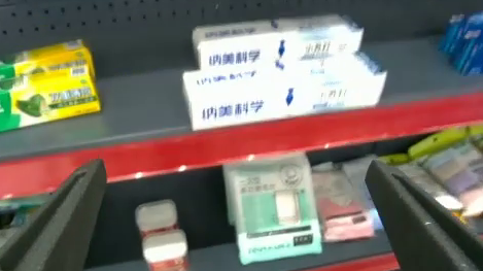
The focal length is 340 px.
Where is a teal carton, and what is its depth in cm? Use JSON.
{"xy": [273, 215], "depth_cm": 69.2}
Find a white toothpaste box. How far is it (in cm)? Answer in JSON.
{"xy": [252, 43], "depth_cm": 43.4}
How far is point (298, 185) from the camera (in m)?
0.709
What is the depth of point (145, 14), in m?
0.559
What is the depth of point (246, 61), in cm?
44.3
